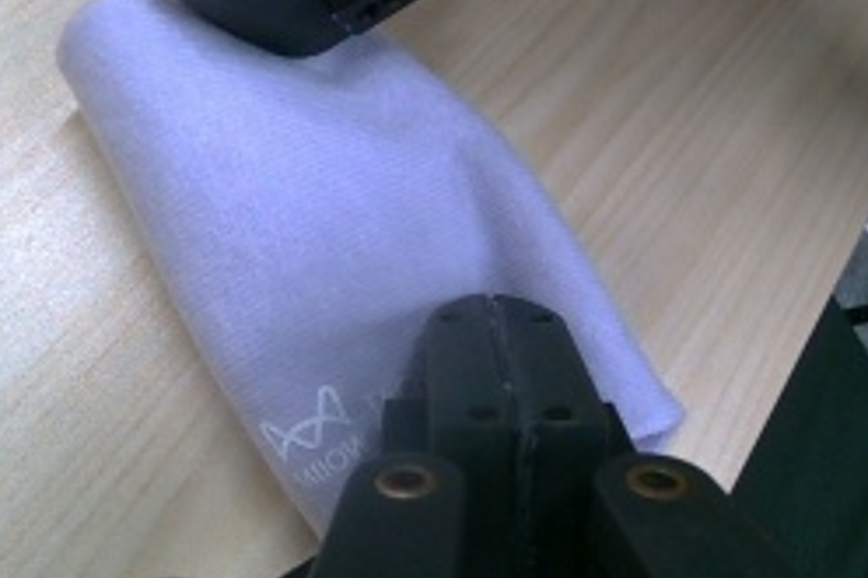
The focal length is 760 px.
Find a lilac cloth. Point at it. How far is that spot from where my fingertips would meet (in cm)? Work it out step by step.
Where the fingertips would meet: pixel (482, 362), depth ≈ 11.4 cm
Lilac cloth: pixel (341, 204), depth ≈ 9.0 cm
Forward = object depth - fingertip depth = 9.0 - 11.4 = -2.4 cm
Right of the fingertips ≈ -1.9 cm
Down from the fingertips ≈ -2.0 cm
Total distance = sqrt(forward^2 + right^2 + down^2) = sqrt((-2.4)^2 + (-1.9)^2 + (-2.0)^2) = 3.7 cm
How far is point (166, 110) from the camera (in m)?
0.085
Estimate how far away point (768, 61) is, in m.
0.176
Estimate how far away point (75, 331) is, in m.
0.108
